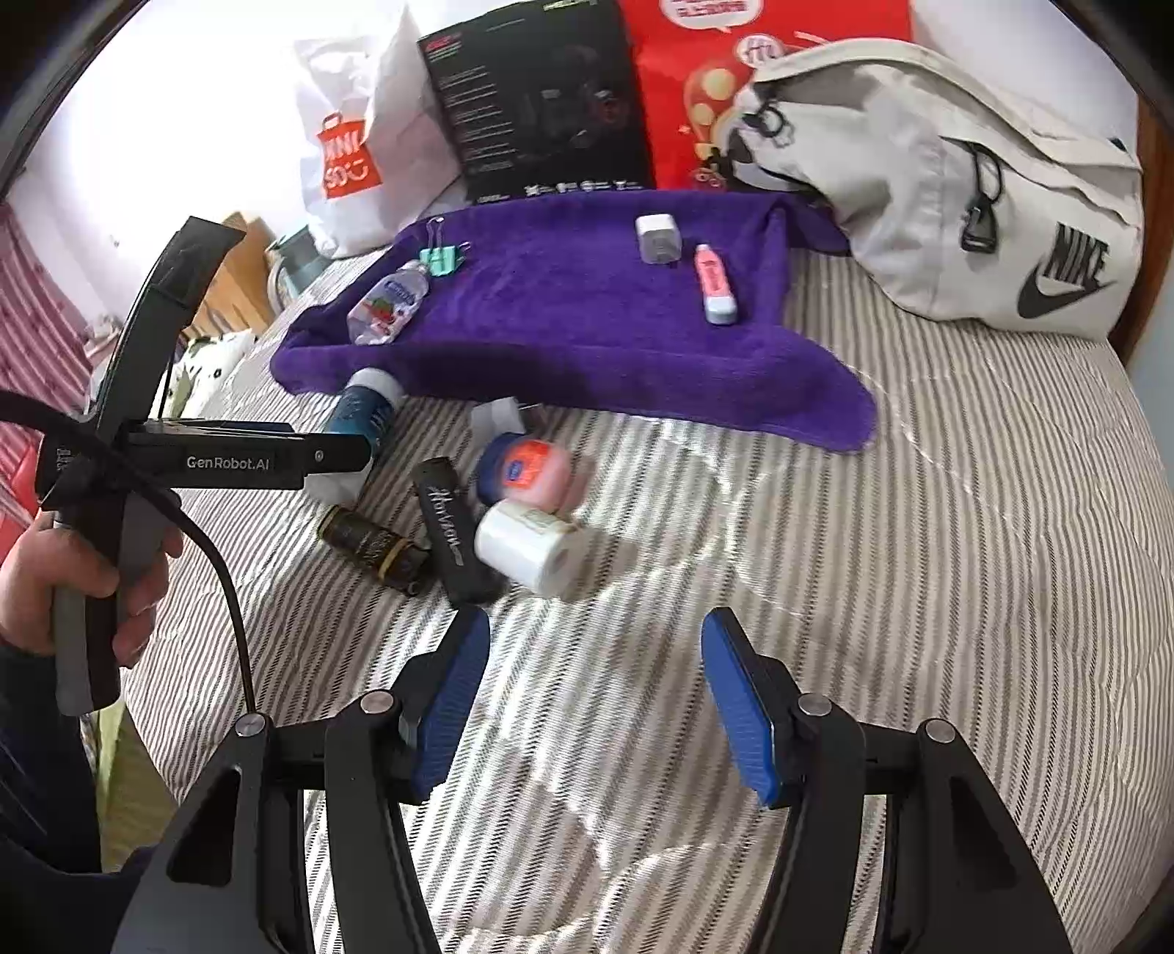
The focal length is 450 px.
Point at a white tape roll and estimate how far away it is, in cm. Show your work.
Pixel: (527, 544)
Opposite edges: (483, 517), (575, 572)
Size in pixels = sqrt((575 - 483)^2 + (572 - 517)^2) = 107 px
Physical size ≈ 4.0 cm
Distance = focal length * physical size / size in pixels = 450 * 4.0 / 107 = 16.8 cm
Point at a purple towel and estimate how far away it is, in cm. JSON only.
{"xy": [552, 312], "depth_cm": 26.8}
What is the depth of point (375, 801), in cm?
5.0
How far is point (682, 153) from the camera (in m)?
0.296
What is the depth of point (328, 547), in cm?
20.9
